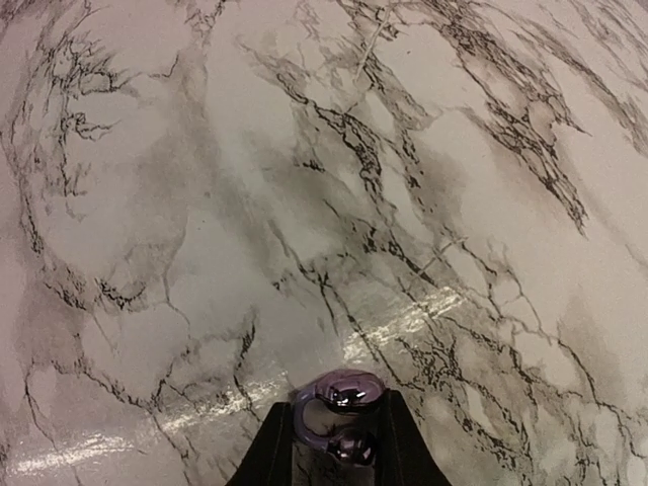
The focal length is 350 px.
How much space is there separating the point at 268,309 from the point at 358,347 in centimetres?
3.0

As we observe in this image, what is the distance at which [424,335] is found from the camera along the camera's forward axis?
0.10m

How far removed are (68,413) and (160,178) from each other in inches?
3.78

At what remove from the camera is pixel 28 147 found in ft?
0.42

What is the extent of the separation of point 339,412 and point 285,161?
0.09 meters

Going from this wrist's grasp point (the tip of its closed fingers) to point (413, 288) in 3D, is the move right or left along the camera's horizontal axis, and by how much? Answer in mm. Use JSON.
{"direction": "right", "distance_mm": 31}

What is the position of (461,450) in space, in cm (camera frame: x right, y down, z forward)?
(4.7, 6.8, 9.3)

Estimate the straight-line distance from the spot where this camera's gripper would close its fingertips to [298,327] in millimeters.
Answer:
29

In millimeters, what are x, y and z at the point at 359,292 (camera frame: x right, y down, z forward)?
(14, 16, 109)

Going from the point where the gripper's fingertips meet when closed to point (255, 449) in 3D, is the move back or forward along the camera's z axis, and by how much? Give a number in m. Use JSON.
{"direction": "back", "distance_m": 0.026}

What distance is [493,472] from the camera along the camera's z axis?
90 mm

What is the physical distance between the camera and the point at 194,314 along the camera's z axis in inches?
4.20

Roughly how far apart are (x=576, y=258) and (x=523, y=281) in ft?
0.10

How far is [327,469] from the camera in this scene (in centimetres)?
9.2

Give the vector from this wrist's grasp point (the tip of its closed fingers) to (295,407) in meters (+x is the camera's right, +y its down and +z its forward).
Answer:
(-0.007, -0.002, 0.003)

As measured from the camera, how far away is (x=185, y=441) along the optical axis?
94mm

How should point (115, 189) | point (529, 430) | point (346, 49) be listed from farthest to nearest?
point (346, 49), point (115, 189), point (529, 430)

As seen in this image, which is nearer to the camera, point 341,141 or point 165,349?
point 165,349

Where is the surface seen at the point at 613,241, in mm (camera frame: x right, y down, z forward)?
(130, 0, 114)

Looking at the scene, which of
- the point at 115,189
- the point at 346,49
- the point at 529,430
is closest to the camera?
the point at 529,430

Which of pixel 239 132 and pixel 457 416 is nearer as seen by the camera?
pixel 457 416

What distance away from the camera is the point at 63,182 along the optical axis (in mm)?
122

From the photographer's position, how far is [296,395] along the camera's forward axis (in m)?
0.10

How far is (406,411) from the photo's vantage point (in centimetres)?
8.0

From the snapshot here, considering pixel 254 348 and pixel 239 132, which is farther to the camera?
pixel 239 132

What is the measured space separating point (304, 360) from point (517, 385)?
7.4 cm

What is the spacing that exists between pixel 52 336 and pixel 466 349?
0.488 feet
